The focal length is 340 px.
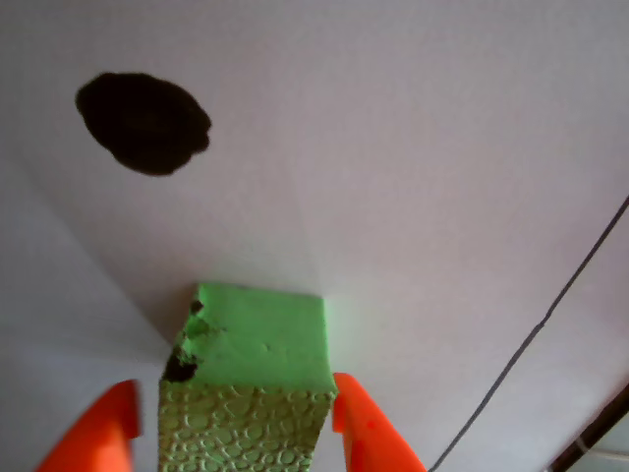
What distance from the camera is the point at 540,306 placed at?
0.084 meters

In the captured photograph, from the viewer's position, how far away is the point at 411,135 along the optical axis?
0.221 ft

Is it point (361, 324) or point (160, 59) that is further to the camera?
point (361, 324)

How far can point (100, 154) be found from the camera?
71mm

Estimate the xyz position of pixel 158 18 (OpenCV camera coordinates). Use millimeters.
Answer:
(-27, -39, 59)

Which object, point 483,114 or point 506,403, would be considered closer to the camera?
point 483,114

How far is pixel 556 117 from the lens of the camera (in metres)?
0.065

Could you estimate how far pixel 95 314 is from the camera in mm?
91

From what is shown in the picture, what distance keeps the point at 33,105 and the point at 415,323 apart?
9.7cm

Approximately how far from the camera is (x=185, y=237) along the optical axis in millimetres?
79

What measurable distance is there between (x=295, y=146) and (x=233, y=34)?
0.022m

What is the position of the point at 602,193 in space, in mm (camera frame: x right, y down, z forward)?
(61, -10, 71)

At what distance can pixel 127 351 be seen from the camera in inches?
3.81

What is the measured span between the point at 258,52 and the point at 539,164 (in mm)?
59

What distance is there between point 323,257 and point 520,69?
0.053 meters

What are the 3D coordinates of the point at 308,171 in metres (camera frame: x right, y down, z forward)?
(-0.001, -0.014, 0.071)

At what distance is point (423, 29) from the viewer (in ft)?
0.195

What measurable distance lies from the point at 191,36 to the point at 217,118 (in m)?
0.014

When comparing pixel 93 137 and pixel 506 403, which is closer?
pixel 93 137

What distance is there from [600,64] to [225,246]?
0.269 feet

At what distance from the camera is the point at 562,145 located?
0.067m
